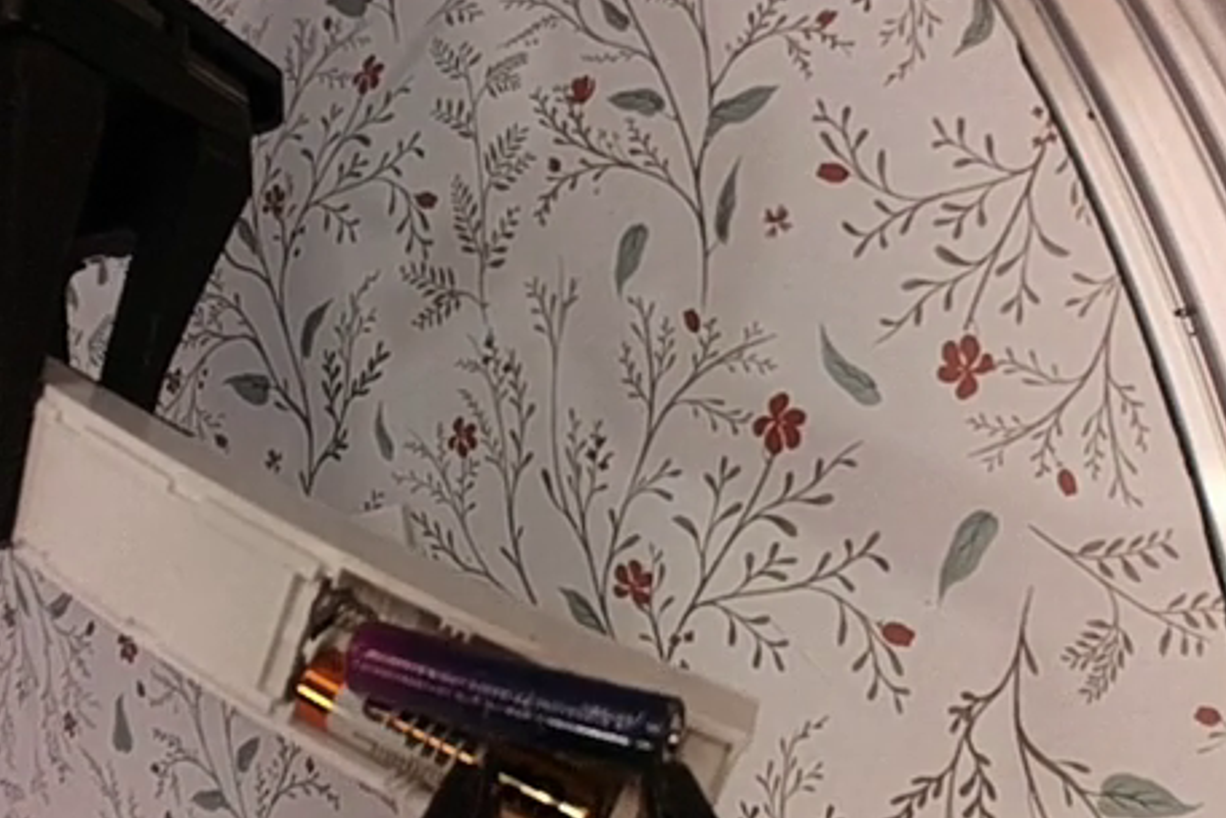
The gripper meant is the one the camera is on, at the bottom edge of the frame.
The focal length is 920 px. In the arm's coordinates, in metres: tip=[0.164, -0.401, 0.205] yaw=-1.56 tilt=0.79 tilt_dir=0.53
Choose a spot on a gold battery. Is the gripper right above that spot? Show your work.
Gold battery: at (422, 744)
Spot straight below the gripper: (609, 784)
Error right in the image ≈ -0.024 m
Error up in the image ≈ 0.003 m
Image right, in the arm's axes = (cos(yaw), sin(yaw)) = (cos(-1.56), sin(-1.56)) = (0.011, -1.000)
Image up, in the arm's axes = (-sin(yaw), cos(yaw)) = (1.000, 0.011)
Move = error right × image right + error up × image up = -0.024 × (0.011, -1.000) + 0.003 × (1.000, 0.011) = (0.003, 0.024) m
Target = tip + move = (0.164, -0.401) + (0.003, 0.024) = (0.167, -0.377) m
Distance to move = √(0.003² + 0.024²) = 0.024 m
Lined up (within 0.02 m)? 0.024 ≥ 0.02, so no
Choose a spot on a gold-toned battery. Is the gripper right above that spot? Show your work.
Gold-toned battery: at (524, 787)
Spot straight below the gripper: (609, 784)
Error right in the image ≈ -0.010 m
Error up in the image ≈ -0.002 m
Image right, in the arm's axes = (cos(yaw), sin(yaw)) = (cos(-1.56), sin(-1.56)) = (0.011, -1.000)
Image up, in the arm's axes = (-sin(yaw), cos(yaw)) = (1.000, 0.011)
Move = error right × image right + error up × image up = -0.010 × (0.011, -1.000) + (-0.002) × (1.000, 0.011) = (-0.002, 0.010) m
Target = tip + move = (0.164, -0.401) + (-0.002, 0.010) = (0.162, -0.391) m
Distance to move = √((-0.002)² + 0.010²) = 0.010 m
Lined up (within 0.02 m)? 0.010 < 0.02, so yes
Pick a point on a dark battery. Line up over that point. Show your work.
Dark battery: at (511, 704)
Spot straight below the gripper: (609, 784)
Error right in the image ≈ -0.011 m
Error up in the image ≈ 0.010 m
Image right, in the arm's axes = (cos(yaw), sin(yaw)) = (cos(-1.56), sin(-1.56)) = (0.011, -1.000)
Image up, in the arm's axes = (-sin(yaw), cos(yaw)) = (1.000, 0.011)
Move = error right × image right + error up × image up = -0.011 × (0.011, -1.000) + 0.010 × (1.000, 0.011) = (0.010, 0.011) m
Target = tip + move = (0.164, -0.401) + (0.010, 0.011) = (0.174, -0.390) m
Distance to move = √(0.010² + 0.011²) = 0.015 m
Lined up to begin with (within 0.02 m)? 0.015 < 0.02, so yes
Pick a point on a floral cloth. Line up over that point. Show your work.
Floral cloth: at (787, 105)
Spot straight below the gripper: (609, 784)
Error right in the image ≈ -0.013 m (measured parallel to the ground, though from here the point appears right of the landing spot)
Error up in the image ≈ 0.179 m
Image right, in the arm's axes = (cos(yaw), sin(yaw)) = (cos(-1.56), sin(-1.56)) = (0.011, -1.000)
Image up, in the arm's axes = (-sin(yaw), cos(yaw)) = (1.000, 0.011)
Move = error right × image right + error up × image up = -0.013 × (0.011, -1.000) + 0.179 × (1.000, 0.011) = (0.179, 0.015) m
Target = tip + move = (0.164, -0.401) + (0.179, 0.015) = (0.343, -0.386) m
Distance to move = √(0.179² + 0.015²) = 0.180 m
Lined up to begin with (within 0.02 m)? 0.180 ≥ 0.02, so no
